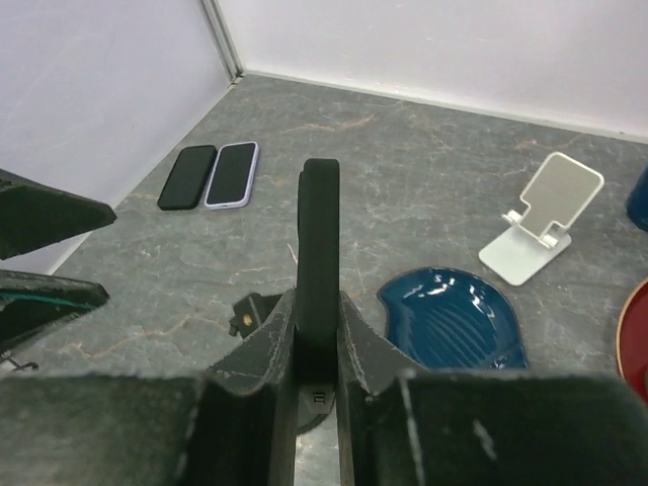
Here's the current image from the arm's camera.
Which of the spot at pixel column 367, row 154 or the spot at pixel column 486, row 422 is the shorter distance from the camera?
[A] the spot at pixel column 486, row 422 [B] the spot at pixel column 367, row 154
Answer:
A
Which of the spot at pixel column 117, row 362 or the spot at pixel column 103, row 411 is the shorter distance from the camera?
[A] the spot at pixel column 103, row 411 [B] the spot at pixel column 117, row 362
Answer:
A
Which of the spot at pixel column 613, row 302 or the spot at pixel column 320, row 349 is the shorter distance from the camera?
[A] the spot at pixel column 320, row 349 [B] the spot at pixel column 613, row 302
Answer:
A
